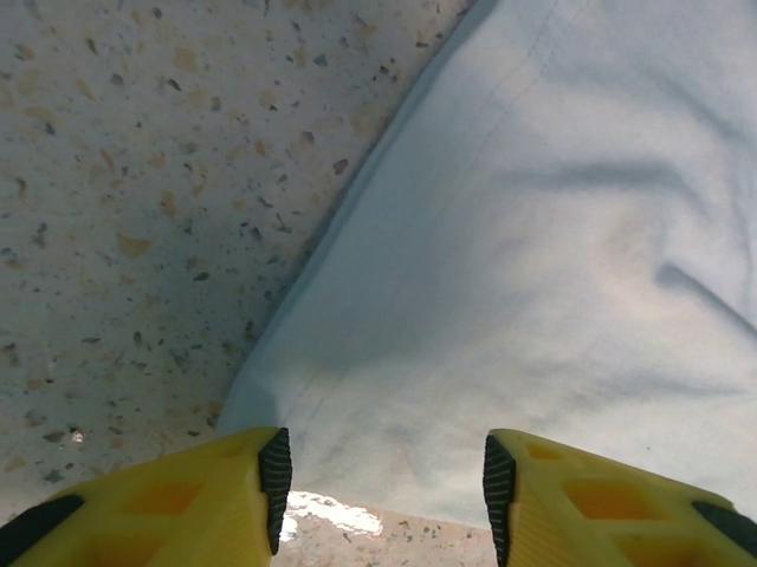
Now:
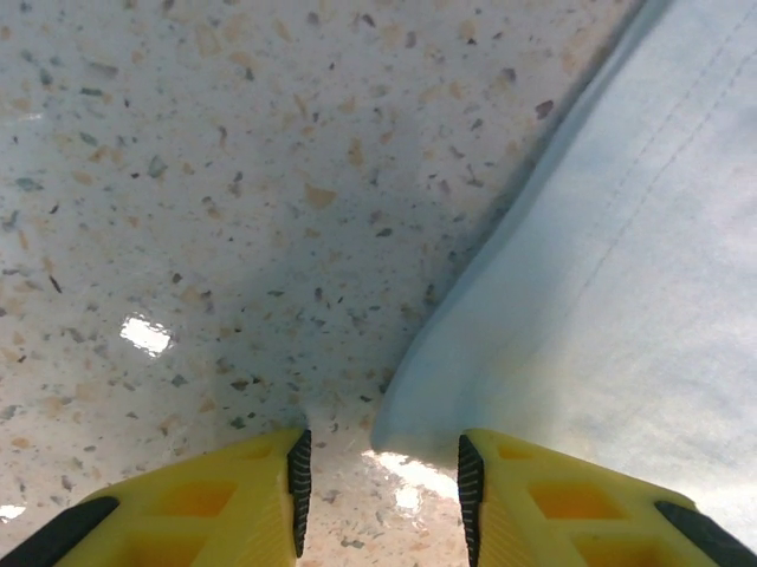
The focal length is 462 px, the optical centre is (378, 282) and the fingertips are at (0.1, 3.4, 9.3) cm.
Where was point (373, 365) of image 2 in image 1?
[199, 400]
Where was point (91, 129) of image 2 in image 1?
out of view
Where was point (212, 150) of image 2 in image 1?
[10, 202]
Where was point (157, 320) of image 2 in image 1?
out of view
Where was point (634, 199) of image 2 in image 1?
[417, 240]
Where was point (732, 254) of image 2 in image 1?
[496, 282]
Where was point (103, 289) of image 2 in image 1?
out of view
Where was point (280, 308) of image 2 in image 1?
[97, 355]
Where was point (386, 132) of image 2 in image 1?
[197, 185]
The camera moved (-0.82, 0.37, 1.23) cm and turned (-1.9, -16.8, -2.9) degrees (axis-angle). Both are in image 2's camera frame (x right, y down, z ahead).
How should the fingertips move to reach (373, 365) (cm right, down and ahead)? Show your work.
In image 1: (199, 400)
Lens distortion: small
Corrected for the turn = (199, 400) rotated by (1.9, 16.8, 2.9) degrees = (338, 371)
Shift in x = 338 - 373 = -35 px
Pixels from centre = 338 - 378 = -40 px
Depth = (focal length * move right - pixels from centre * move ahead) / shift = (462 * (-0.82) - (-40) * 1.23) / (-35) = (-378.84 - (-49.2)) / (-35) = -329.64 / (-35) = 9.4 cm
Right of the camera = (x - centre x) * depth / focal length = (373 - 378) * 9.4 / 462 = -0.1 cm
Down from the camera = (y - centre y) * depth / focal length = (365 - 282) * 9.4 / 462 = 1.7 cm
From the fingertips = (right, down, depth) - fingertips = (-0.1, 1.7, 9.4) - (0.1, 3.4, 9.3) = (-0.2, -1.7, 0.1) cm
Between the fingers? maybe
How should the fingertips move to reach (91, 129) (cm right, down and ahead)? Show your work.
In image 1: out of view, so can't triangulate
Depth by eye ≈ 7.6 cm
Right of the camera = (x - centre x) * depth / focal length = (91 - 378) * 7.6 / 462 = -4.7 cm
Down from the camera = (y - centre y) * depth / focal length = (129 - 282) * 7.6 / 462 = -2.5 cm
From the fingertips = (right, down, depth) - fingertips = (-4.7, -2.5, 7.6) - (0.1, 3.4, 9.3) = (-4.8, -5.9, -1.7) cm
Between the fingers? no
